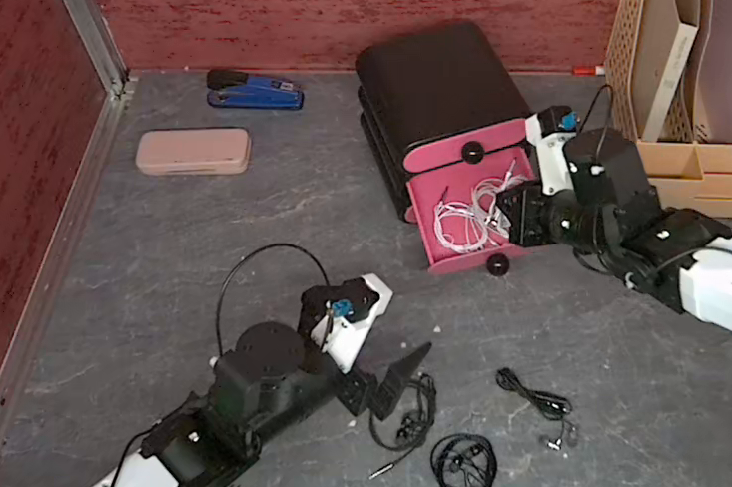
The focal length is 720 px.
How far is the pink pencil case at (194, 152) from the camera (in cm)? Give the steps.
Edge pixels: (135, 152), (252, 152)
True span ≈ 17.9 cm
Apparent span = 252 - 135 = 117 px
Distance = focal length × true span / apparent span = 720 × 17.9 / 117 = 110.2 cm
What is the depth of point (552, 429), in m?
0.863
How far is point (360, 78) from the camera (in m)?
1.024
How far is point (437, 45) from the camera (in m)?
1.048
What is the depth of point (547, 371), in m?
0.914
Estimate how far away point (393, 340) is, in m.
0.932
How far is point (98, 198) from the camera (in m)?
1.094
